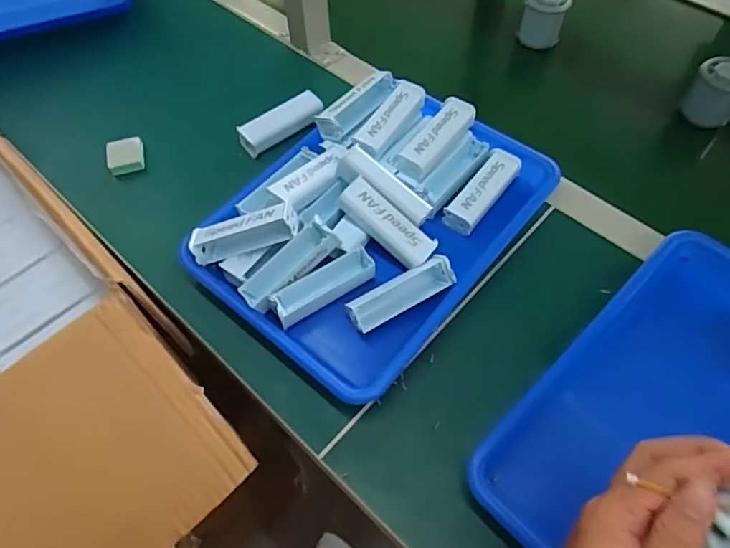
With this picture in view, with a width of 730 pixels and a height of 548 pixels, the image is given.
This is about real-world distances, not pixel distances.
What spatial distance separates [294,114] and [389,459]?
395mm

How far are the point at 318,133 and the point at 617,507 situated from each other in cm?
46.0

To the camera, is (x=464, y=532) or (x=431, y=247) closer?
(x=464, y=532)

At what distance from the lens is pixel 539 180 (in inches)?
21.48

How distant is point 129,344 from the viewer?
39.0 centimetres

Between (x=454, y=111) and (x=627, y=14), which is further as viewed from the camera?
(x=627, y=14)

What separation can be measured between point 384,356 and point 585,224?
0.891 feet

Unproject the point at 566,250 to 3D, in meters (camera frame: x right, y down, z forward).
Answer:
(0.202, -0.023, 0.526)

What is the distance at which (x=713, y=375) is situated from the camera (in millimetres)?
477

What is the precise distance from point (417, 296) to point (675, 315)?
0.25m

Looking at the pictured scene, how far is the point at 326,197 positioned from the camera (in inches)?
20.68

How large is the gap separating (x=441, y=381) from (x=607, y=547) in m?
0.21

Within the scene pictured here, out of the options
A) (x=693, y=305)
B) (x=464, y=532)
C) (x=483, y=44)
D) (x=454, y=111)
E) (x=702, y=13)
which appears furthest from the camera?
(x=483, y=44)

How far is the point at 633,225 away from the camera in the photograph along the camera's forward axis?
21.53 inches

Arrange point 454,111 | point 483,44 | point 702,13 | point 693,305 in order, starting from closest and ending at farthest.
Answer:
point 693,305 → point 454,111 → point 702,13 → point 483,44

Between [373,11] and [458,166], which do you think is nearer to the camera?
[458,166]

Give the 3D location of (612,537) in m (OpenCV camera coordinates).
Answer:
(0.123, 0.131, 0.260)

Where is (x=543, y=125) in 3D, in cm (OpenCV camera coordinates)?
(34.6, -28.9, 101.8)

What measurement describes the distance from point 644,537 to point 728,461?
0.06m

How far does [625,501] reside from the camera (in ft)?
0.89

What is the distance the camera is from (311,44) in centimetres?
68.7

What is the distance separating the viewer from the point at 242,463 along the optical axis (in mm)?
412

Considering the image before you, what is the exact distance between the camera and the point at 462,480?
0.42m
